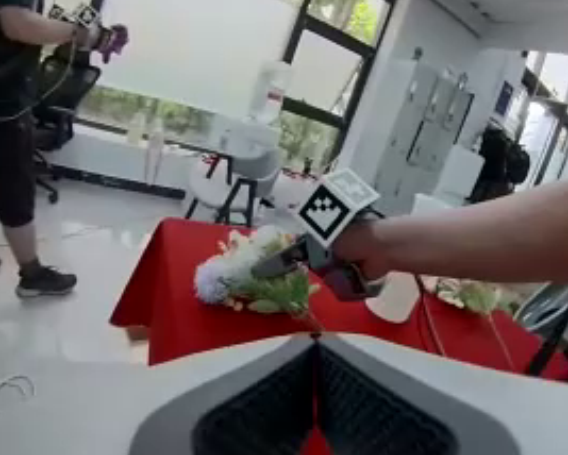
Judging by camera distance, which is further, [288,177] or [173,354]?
[288,177]

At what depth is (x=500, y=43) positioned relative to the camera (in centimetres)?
282.7

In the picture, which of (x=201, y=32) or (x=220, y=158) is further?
(x=201, y=32)

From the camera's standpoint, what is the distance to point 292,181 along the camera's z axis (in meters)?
2.90

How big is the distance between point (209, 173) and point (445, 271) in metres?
1.97

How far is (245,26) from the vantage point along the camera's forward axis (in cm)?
259.7

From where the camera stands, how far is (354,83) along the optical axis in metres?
3.23

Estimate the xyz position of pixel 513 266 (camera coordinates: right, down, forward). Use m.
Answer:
(0.238, 0.048, 0.290)

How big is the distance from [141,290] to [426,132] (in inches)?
115.62

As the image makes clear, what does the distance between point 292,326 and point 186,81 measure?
278.6 centimetres

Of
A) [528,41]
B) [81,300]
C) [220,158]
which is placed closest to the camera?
[81,300]

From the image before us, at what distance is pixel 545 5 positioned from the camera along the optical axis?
6.695 ft

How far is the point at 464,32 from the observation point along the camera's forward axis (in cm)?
297.5

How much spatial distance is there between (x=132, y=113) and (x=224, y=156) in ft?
4.10

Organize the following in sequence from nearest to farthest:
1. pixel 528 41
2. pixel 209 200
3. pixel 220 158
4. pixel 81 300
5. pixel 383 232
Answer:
pixel 383 232 < pixel 81 300 < pixel 209 200 < pixel 220 158 < pixel 528 41

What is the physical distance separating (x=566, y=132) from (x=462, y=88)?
238.8 cm

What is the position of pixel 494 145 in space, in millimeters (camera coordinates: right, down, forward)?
(2519, -929, 3279)

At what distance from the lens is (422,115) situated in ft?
9.02

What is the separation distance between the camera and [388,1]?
2823mm

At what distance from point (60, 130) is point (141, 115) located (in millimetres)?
851

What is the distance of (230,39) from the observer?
2.62 meters

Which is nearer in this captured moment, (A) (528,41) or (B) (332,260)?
(B) (332,260)

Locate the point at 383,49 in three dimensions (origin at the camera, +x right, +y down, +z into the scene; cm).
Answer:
(102.9, -184.9, 292.4)
